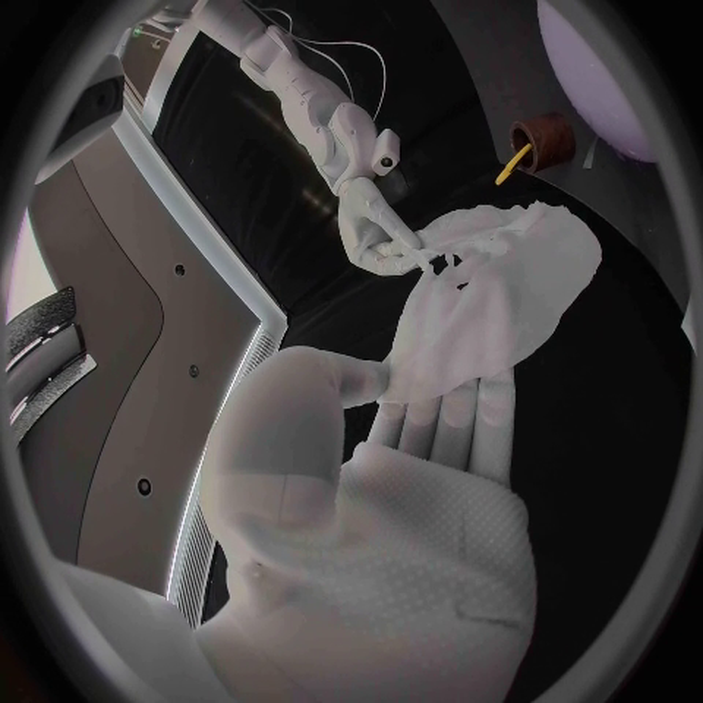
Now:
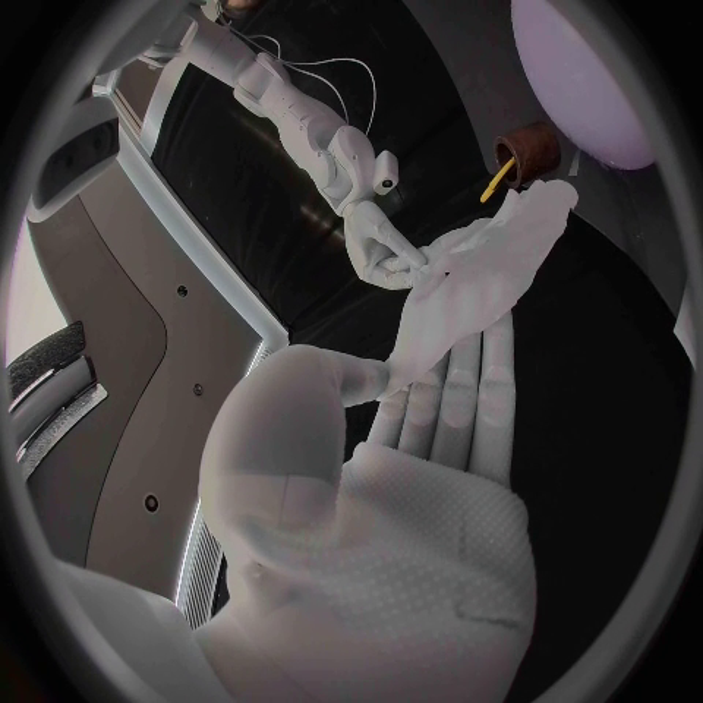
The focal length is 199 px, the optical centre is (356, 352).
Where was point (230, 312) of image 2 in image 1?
[228, 294]
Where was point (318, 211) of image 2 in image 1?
[320, 196]
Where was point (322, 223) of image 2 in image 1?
[324, 208]
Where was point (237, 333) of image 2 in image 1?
[235, 315]
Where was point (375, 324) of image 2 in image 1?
[377, 310]
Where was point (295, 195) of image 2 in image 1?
[298, 177]
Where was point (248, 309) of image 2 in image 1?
[246, 291]
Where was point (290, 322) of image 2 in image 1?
[289, 307]
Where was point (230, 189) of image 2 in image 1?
[232, 168]
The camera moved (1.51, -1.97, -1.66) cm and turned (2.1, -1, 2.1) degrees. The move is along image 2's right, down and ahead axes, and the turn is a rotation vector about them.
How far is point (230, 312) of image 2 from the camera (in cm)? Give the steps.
In image 1: (228, 294)
Lens distortion: too large to triangulate
Estimated depth: about 118.2 cm
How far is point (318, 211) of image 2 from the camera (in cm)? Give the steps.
In image 1: (320, 196)
Lens distortion: too large to triangulate
Estimated depth: about 101.1 cm
